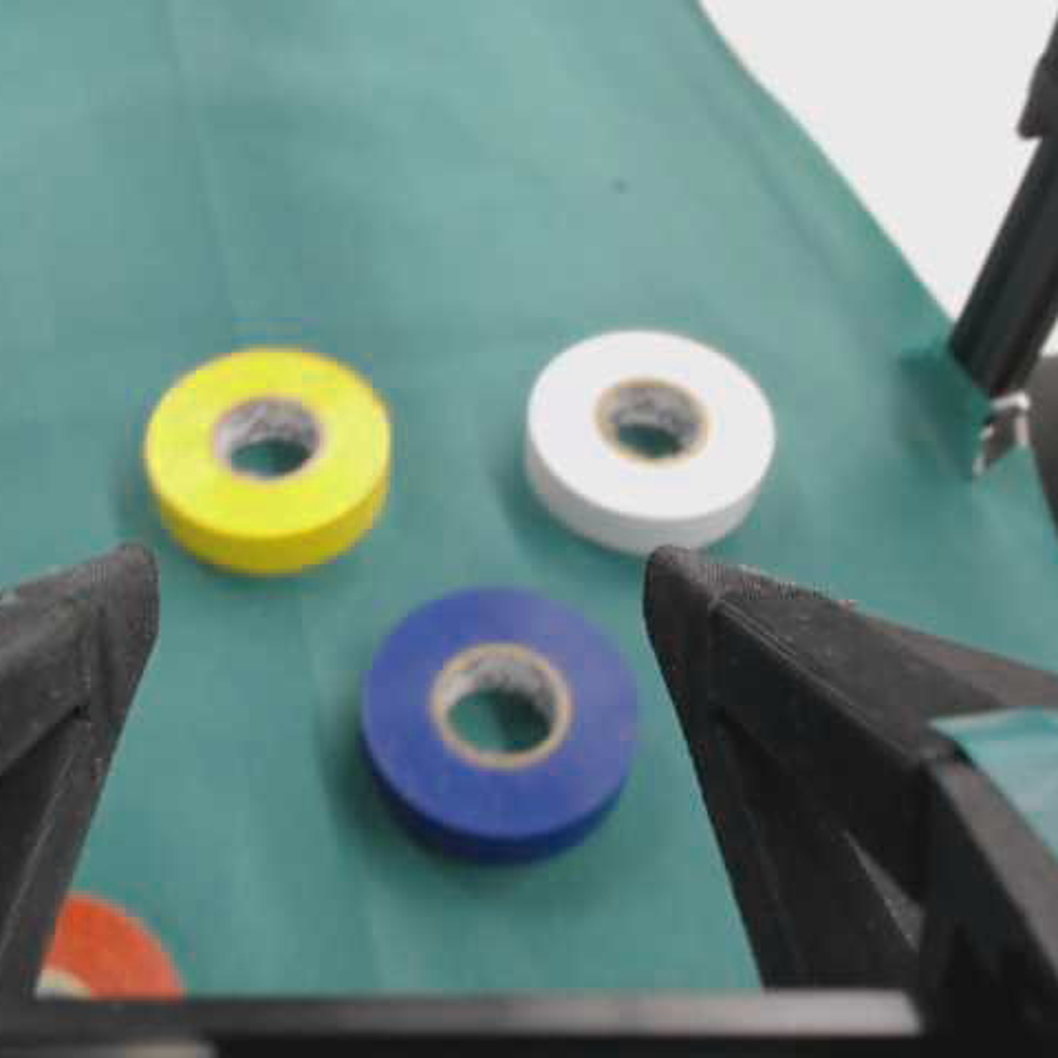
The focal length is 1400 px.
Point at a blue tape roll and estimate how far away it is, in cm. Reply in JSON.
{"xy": [483, 805], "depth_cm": 36.1}
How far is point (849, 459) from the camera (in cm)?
45.8
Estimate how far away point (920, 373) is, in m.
0.479
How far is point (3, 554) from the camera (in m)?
0.428
